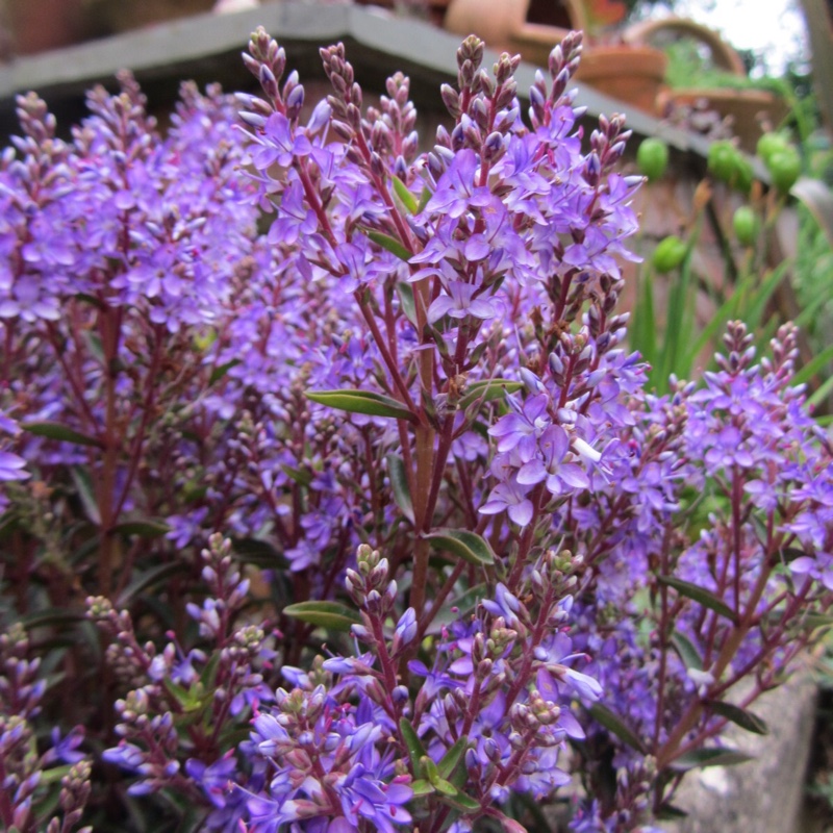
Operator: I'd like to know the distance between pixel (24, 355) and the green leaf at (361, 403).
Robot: 0.138 m or so.
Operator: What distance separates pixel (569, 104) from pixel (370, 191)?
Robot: My estimate is 0.062 m.
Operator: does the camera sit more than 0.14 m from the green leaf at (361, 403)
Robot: Yes.
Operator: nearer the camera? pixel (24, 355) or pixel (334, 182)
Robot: Closer: pixel (334, 182)
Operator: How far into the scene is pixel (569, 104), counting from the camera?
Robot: 0.340 m, roughly.
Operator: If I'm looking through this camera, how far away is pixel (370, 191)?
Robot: 0.335 m from the camera.
